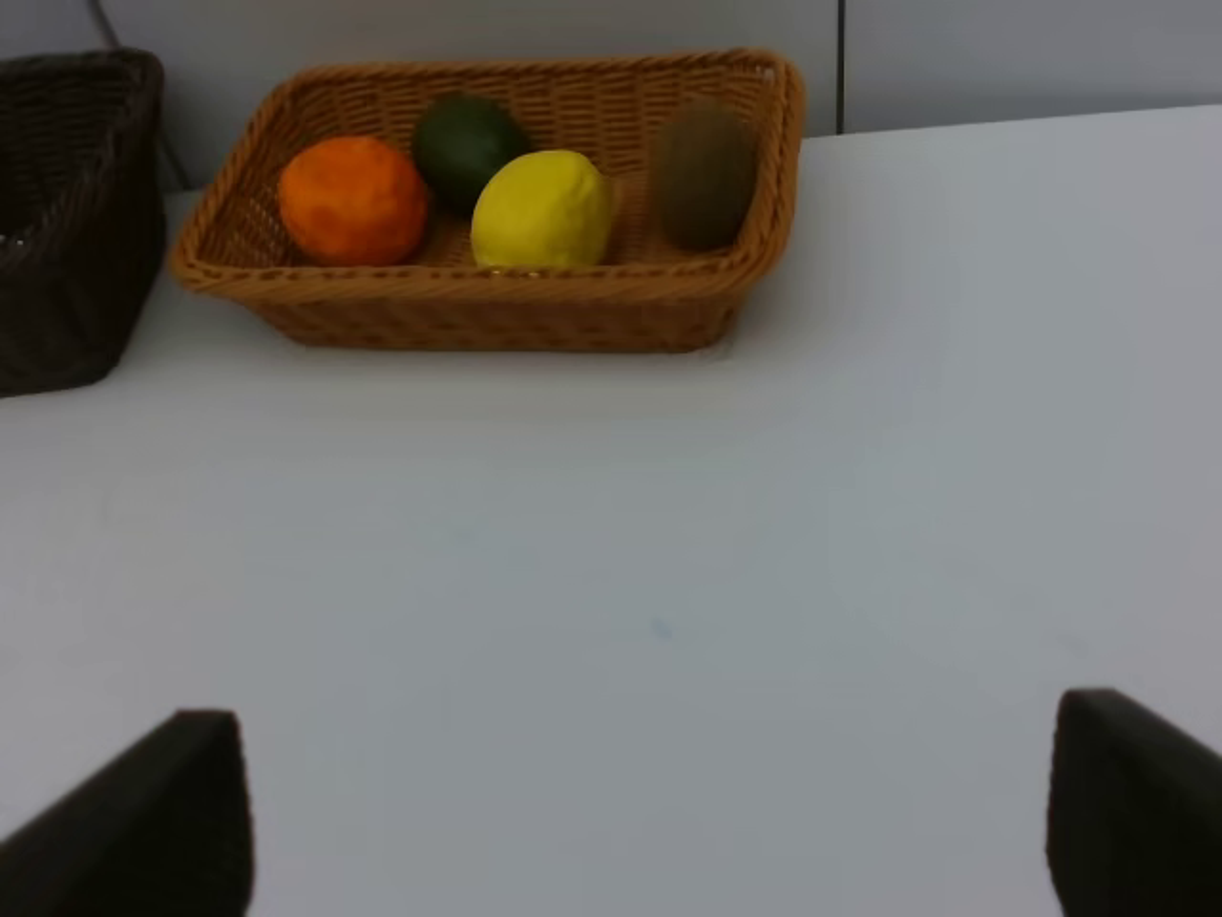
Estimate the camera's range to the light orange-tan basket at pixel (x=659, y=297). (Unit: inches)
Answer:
19.3 in
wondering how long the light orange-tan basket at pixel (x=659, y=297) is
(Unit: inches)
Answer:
11.7 in
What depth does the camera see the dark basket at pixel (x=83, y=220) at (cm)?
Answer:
56.4 cm
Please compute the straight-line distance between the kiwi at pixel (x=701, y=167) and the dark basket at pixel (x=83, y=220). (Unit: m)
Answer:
0.301 m
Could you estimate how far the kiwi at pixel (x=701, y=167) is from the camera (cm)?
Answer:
56.2 cm
